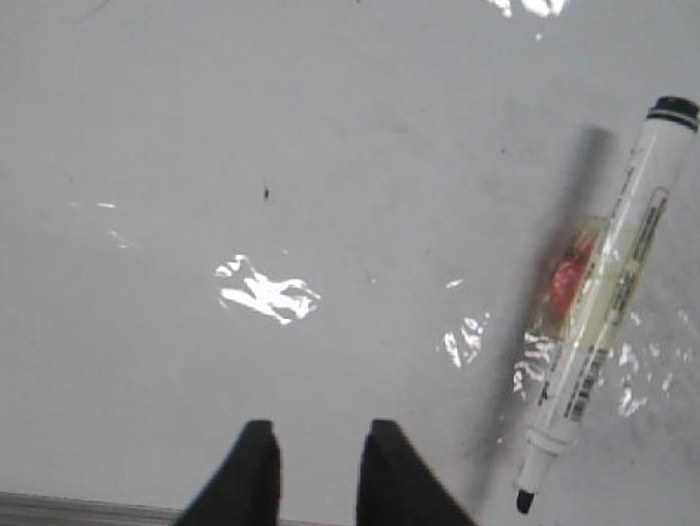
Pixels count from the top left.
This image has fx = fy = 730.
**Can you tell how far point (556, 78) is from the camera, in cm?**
24.6

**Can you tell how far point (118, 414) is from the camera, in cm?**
20.2

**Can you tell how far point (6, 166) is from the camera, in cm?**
18.3

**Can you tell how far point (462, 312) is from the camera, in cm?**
24.3

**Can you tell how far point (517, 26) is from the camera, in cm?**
23.8

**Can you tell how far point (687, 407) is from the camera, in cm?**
28.8

